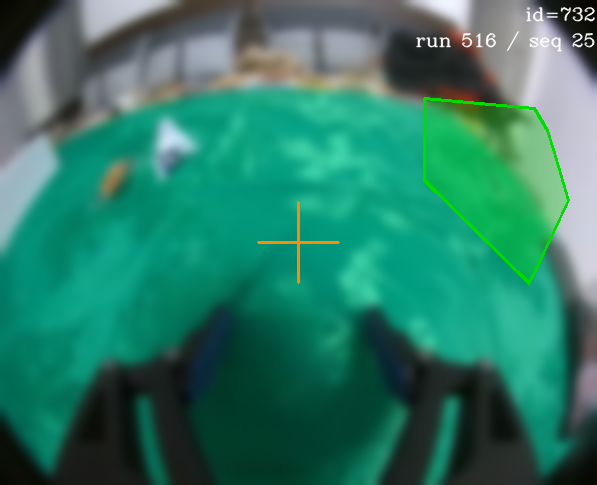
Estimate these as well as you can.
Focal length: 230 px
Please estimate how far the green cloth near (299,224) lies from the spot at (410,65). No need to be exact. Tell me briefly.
Roughly 42 inches.
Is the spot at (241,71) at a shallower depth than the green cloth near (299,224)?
Nope
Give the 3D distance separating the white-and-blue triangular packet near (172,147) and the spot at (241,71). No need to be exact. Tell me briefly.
~40 inches
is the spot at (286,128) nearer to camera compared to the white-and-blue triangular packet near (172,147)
Nope
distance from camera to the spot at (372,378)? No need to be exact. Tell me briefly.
I'd say 4 inches.
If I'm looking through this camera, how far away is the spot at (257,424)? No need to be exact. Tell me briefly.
About 4 inches.
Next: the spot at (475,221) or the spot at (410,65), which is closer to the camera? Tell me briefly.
the spot at (475,221)
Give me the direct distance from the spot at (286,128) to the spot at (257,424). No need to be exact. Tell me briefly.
~12 inches
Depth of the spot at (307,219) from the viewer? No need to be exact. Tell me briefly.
Approximately 7 inches.
